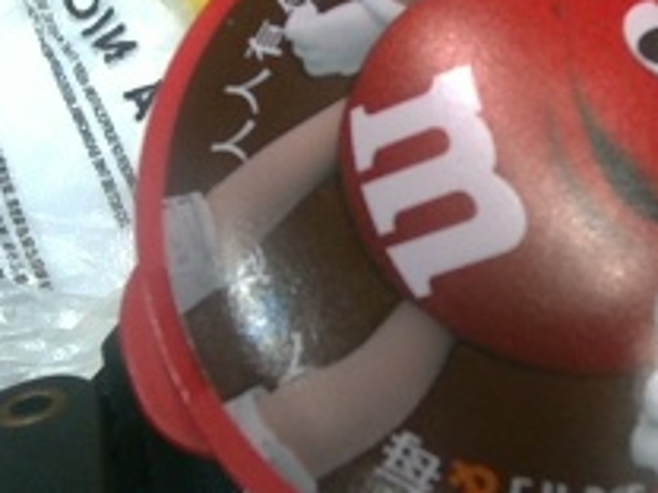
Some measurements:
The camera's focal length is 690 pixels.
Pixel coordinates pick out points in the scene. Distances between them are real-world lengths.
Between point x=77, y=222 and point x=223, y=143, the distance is 16.2 centimeters.
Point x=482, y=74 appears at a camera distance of 6.9 centimeters.
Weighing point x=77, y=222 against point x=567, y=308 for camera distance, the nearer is point x=567, y=308.
